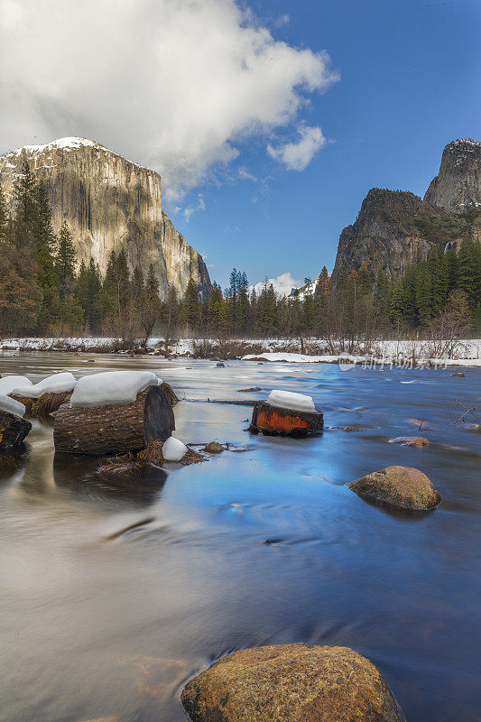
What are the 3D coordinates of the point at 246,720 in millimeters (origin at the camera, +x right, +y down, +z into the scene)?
(23, 1328, 1489)

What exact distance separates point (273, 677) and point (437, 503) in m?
3.34

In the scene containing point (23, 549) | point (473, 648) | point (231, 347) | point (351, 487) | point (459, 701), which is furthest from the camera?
point (231, 347)

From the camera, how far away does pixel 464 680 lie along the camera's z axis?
1.87m

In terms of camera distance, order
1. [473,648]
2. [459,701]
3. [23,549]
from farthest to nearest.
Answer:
[23,549] > [473,648] > [459,701]

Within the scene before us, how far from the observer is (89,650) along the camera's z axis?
6.55 feet

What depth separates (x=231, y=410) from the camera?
34.2 feet

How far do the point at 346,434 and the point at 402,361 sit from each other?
87.3 ft

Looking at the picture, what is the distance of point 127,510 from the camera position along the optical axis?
12.9 feet

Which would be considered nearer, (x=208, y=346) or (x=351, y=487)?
(x=351, y=487)

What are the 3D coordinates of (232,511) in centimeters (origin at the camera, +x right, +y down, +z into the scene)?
(-8, 150, 402)

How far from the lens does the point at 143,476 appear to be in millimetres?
4980

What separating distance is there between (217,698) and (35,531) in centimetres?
247

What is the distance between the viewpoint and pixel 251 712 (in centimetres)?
150

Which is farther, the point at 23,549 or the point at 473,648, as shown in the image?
the point at 23,549

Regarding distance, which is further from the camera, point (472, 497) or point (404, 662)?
point (472, 497)

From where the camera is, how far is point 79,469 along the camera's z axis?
5180mm

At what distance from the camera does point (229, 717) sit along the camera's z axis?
152cm

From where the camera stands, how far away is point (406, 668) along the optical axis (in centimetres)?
194

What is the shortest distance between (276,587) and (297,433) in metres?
5.02

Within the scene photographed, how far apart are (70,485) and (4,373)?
16063mm

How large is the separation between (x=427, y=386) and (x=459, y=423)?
28.8ft

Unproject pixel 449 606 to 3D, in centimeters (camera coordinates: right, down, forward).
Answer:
(128, 151, 247)
